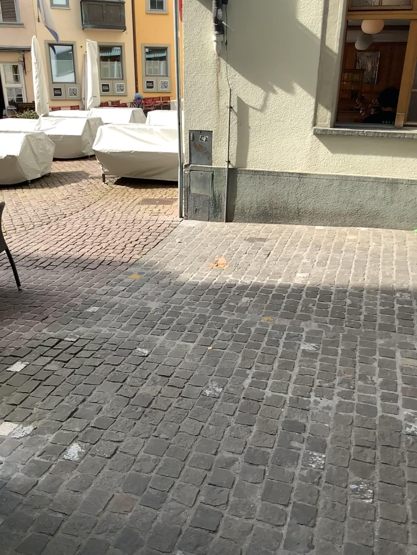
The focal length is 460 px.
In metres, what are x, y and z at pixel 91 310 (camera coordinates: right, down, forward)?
(-0.93, 0.31, 3.68)

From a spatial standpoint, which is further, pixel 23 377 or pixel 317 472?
pixel 23 377

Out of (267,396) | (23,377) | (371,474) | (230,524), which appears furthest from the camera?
(23,377)

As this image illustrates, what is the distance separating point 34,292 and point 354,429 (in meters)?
2.97

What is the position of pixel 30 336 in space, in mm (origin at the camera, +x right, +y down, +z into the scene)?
(-1271, 464, 3307)

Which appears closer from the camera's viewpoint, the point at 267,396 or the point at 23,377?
the point at 267,396

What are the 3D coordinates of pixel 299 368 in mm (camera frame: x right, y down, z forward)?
(558, 590, 2795)

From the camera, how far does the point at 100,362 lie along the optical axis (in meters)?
2.92

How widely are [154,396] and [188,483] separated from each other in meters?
0.67

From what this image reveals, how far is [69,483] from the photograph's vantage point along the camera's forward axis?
75.8 inches

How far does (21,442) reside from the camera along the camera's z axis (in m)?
2.17

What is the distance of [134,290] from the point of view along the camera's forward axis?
4.02m

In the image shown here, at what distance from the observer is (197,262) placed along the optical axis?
4.57 metres

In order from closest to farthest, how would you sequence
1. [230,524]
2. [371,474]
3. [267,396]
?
[230,524] → [371,474] → [267,396]

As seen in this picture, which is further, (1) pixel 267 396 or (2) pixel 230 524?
(1) pixel 267 396

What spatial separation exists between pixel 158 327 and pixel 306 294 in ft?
4.18

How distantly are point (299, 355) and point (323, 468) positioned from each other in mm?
978

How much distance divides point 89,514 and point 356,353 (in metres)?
1.87

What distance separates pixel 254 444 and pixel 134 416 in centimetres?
63

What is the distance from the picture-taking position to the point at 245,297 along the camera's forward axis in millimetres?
3811

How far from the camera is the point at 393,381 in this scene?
2627mm

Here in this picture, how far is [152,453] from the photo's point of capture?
2107 mm

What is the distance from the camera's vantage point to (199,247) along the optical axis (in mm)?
4992
